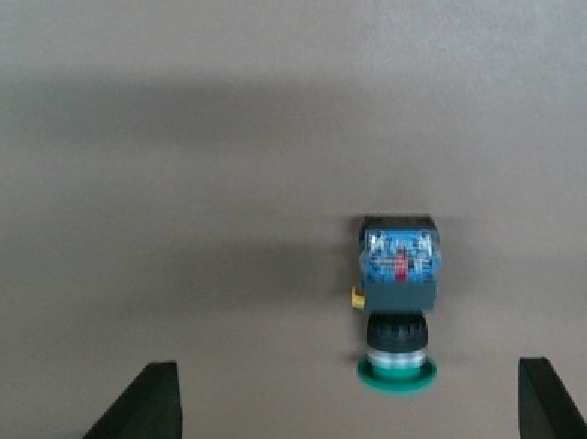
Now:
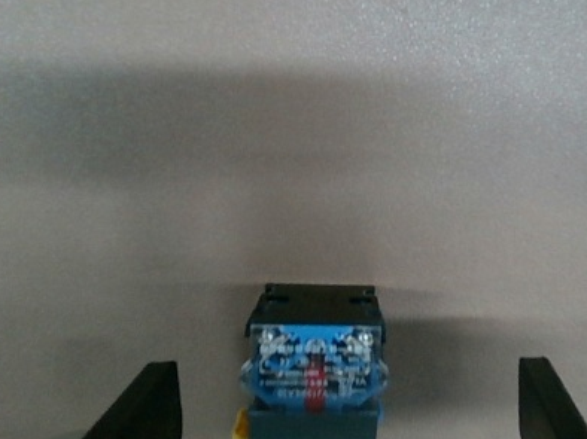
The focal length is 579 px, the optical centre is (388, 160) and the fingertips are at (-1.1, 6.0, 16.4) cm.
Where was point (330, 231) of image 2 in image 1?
[406, 182]
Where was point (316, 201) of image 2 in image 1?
[398, 165]
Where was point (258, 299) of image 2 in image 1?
[363, 221]
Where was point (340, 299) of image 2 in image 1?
[412, 221]
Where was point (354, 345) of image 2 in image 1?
[422, 241]
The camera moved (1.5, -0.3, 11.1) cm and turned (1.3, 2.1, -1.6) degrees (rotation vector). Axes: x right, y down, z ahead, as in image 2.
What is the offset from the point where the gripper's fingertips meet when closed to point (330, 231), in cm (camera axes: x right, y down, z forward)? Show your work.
Same point in image 1: (406, 182)
Lens distortion: small
Corrected for the turn = (406, 182) rotated by (-1.3, -2.1, 1.6) degrees = (384, 195)
Disparity in x = 384 − 330 = 54 px
Pixels from centre = 384 − 388 = -4 px
Depth = (focal length × move right − pixels from centre × move ahead) / disparity = (579 × 1.5 − (-4) × 11.1) / 54 = (868.5 − (-44.4)) / 54 = 912.9 / 54 = 16.9 cm
Right of the camera = (x − centre x) × depth / focal length = (330 − 388) × 16.9 / 579 = -1.7 cm
Down from the camera = (y − centre y) × depth / focal length = (231 − 160) × 16.9 / 579 = 2.1 cm
Offset = (right, down, depth) − fingertips = (-1.7, 2.1, 16.9) − (-1.1, 6.0, 16.4) = (-0.6, -3.9, 0.5) cm
Between the fingers? no
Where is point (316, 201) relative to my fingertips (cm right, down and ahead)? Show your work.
Same point in image 1: (398, 165)
Lens distortion: small
Corrected for the turn = (398, 165) rotated by (-1.3, -2.1, 1.6) degrees = (376, 178)
Disparity in x = 376 − 316 = 60 px
Pixels from centre = 376 − 388 = -12 px
Depth = (focal length × move right − pixels from centre × move ahead) / disparity = (579 × 1.5 − (-12) × 11.1) / 60 = (868.5 − (-133.2)) / 60 = 1001.7 / 60 = 16.7 cm
Right of the camera = (x − centre x) × depth / focal length = (316 − 388) × 16.7 / 579 = -2.1 cm
Down from the camera = (y − centre y) × depth / focal length = (201 − 160) × 16.7 / 579 = 1.2 cm
Offset = (right, down, depth) − fingertips = (-2.1, 1.2, 16.7) − (-1.1, 6.0, 16.4) = (-1.0, -4.8, 0.3) cm
Between the fingers? no
